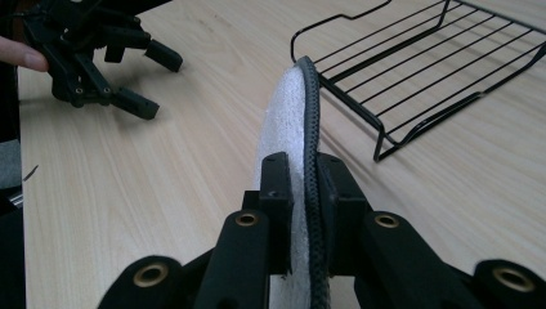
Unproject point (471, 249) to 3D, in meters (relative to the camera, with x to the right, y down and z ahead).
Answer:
(0.127, 0.061, 0.177)

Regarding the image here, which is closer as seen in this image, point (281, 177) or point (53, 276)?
point (281, 177)

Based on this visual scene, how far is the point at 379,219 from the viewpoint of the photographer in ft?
0.23

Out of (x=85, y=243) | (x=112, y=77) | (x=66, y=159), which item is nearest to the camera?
(x=85, y=243)

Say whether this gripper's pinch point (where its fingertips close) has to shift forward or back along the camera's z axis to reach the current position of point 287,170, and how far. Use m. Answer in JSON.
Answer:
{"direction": "back", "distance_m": 0.021}

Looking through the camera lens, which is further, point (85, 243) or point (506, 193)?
point (85, 243)

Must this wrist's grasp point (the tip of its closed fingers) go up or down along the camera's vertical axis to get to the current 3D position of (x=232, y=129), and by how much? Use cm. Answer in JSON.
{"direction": "up", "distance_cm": 3.1}

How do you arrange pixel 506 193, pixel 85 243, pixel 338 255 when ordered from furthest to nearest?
pixel 85 243
pixel 506 193
pixel 338 255

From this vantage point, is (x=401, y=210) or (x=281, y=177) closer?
(x=281, y=177)

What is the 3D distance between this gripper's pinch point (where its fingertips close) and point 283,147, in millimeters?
12

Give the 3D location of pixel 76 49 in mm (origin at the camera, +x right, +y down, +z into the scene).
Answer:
(-183, -98, 259)

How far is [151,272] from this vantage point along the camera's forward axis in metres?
0.06

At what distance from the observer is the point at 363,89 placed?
0.918 ft

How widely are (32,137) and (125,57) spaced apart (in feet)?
0.50

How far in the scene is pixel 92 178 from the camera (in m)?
0.26

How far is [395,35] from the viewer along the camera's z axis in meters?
0.33

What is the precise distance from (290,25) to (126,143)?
0.836 ft

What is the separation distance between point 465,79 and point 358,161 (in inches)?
5.73

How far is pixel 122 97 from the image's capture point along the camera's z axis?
0.27 meters

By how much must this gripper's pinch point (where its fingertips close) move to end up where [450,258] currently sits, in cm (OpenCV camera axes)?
(10.3, 5.9, 6.3)

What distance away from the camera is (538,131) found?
22.1cm

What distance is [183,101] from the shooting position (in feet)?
1.02

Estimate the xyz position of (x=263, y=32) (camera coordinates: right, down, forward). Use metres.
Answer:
(-0.012, -0.163, 0.374)

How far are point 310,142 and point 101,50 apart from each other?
17.09 inches

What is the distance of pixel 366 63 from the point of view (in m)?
0.30

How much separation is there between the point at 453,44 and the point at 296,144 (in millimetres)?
294

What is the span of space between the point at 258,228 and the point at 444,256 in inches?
6.49
